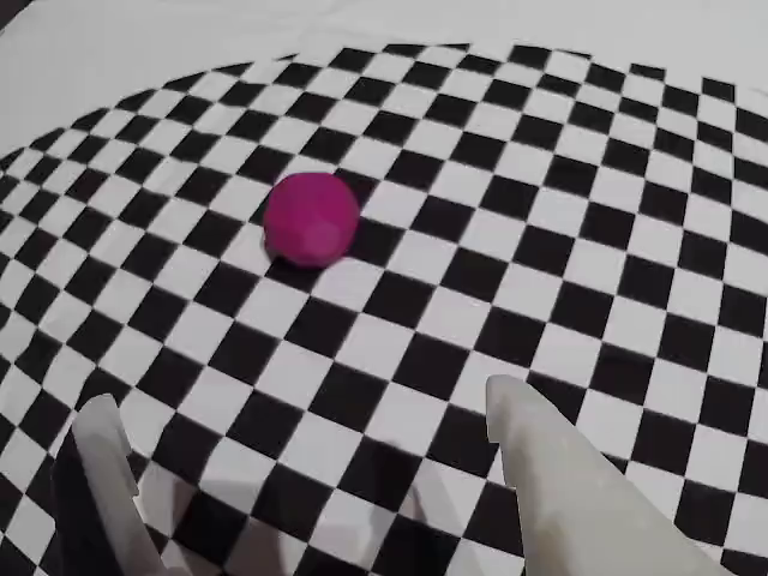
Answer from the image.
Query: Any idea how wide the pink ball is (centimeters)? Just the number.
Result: 3.3
